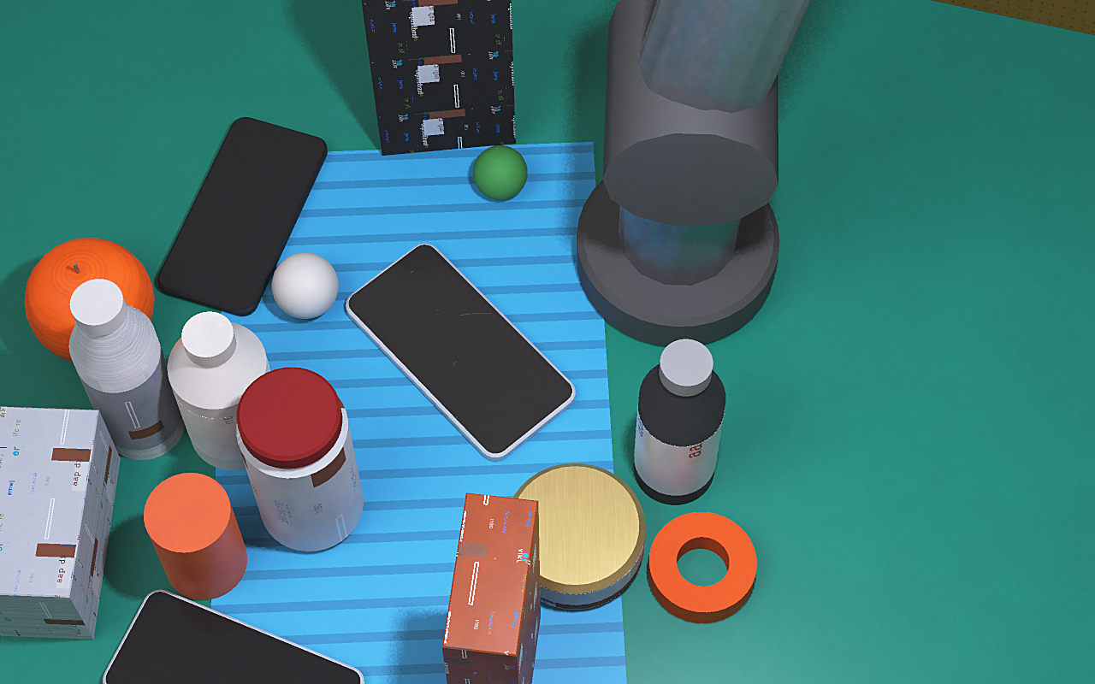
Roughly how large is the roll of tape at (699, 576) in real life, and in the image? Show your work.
True span ≈ 6.9 cm
Endpoints: (690, 622), (712, 513)
Span in the image = √((712 - 690)² + (622 - 513)²) = 111 px
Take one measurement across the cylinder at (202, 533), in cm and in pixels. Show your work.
True span ≈ 4.8 cm
Endpoints: (157, 553), (235, 519)
Span in the image = √((235 - 157)² + (553 - 519)²) = 85 px
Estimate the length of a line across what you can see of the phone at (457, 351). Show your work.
True span ≈ 7.5 cm
Endpoints: (419, 389), (500, 311)
Span in the image = √((500 - 419)² + (389 - 311)²) = 112 px
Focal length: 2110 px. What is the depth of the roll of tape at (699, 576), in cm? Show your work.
Depth = focal length × true span / span in the image = 2110 × 6.9 / 111 = 131.2 cm
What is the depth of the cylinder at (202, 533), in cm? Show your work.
Depth = focal length × true span / span in the image = 2110 × 4.8 / 85 = 119.2 cm
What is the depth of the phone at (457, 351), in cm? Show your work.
Depth = focal length × true span / span in the image = 2110 × 7.5 / 112 = 141.3 cm
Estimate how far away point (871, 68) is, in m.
1.46
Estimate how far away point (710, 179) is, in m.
1.20
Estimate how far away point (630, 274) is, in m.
1.34
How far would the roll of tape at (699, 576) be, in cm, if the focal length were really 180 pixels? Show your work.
Depth = focal length × true span / span in the image = 180 × 6.9 / 111 = 11.2 cm
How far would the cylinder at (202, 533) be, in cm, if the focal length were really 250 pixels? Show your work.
Depth = focal length × true span / span in the image = 250 × 4.8 / 85 = 14.1 cm
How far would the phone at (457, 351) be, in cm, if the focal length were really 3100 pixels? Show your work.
Depth = focal length × true span / span in the image = 3100 × 7.5 / 112 = 207.6 cm
